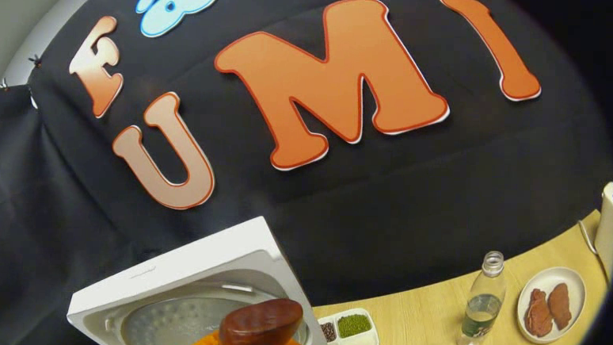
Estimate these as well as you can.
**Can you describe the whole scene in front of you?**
A light wooden table runs along the bottom right, holding a clear bottle, a plate with two brown pieces that look like meat, and a small white dish with dark and green contents. At the lower left is a white box-like object with a grey basin, with a reddish-brown rounded object in front of it. Behind everything hangs a black cloth decorated with large orange letters.

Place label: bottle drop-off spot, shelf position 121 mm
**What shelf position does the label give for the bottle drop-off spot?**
121 mm

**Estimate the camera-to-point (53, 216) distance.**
Roughly 0.581 meters

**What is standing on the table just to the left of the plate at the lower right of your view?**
It is a clear bottle with some liquid in it.

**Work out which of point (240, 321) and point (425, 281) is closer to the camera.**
Point (240, 321)

